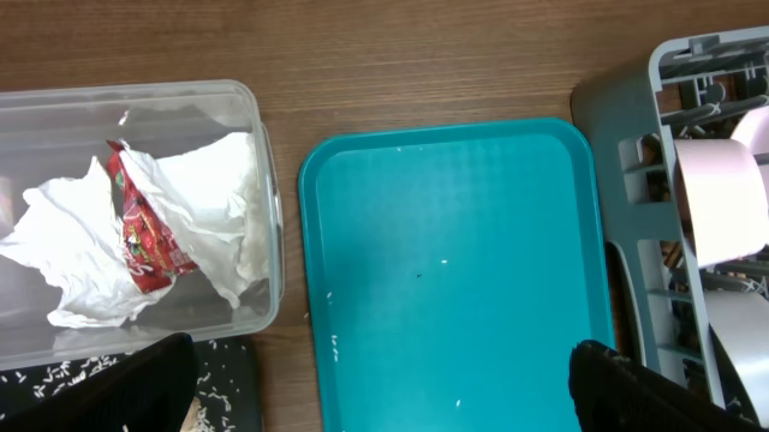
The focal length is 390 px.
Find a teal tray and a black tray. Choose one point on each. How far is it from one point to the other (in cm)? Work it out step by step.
Teal tray: pixel (457, 264), depth ≈ 39.9 cm
Black tray: pixel (228, 384), depth ≈ 36.4 cm
Offset across the image ≈ 24.5 cm
Depth offset = 39.9 - 36.4 = 3.5 cm
Straight-line distance = √(offset across the image² + depth offset²) = √(24.5² + 3.5²) = 24.7 cm
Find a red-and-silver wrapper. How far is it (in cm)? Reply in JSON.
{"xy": [142, 234], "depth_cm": 32.7}
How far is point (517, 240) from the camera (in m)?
0.41
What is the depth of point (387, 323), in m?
0.39
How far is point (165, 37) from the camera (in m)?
0.38
